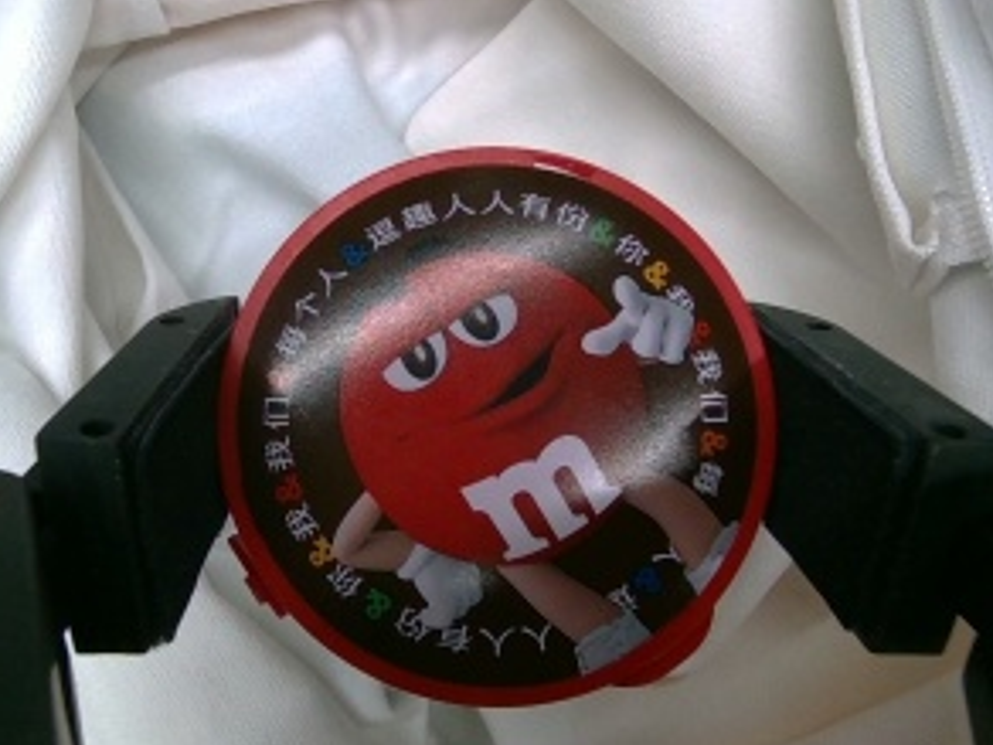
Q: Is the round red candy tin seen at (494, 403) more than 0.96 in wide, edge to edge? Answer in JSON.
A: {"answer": true}
